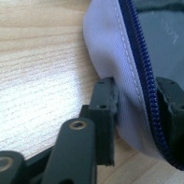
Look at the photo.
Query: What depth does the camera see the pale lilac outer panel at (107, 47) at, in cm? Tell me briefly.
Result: The pale lilac outer panel at (107, 47) is at a depth of 9.5 centimeters.
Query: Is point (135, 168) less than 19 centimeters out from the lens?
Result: yes
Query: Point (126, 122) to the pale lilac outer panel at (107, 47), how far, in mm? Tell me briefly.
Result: Straight-line distance, point (126, 122) to the pale lilac outer panel at (107, 47): 36 millimeters.
